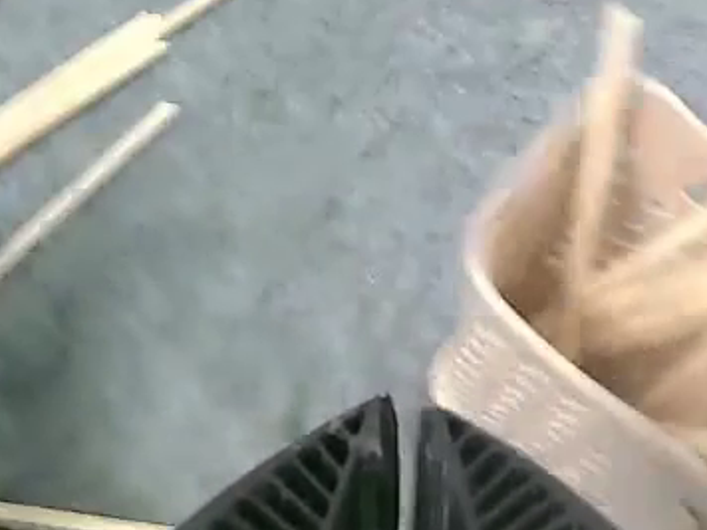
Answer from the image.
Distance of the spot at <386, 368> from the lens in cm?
36.1 cm.
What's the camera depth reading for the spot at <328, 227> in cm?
38.4 cm.
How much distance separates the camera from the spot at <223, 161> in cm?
39.5 cm.
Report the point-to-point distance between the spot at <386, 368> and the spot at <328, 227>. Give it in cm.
6.6 cm.
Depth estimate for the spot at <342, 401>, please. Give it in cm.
35.7 cm.
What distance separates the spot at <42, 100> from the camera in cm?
40.4 cm.
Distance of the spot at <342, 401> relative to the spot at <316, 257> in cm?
6.3 cm.
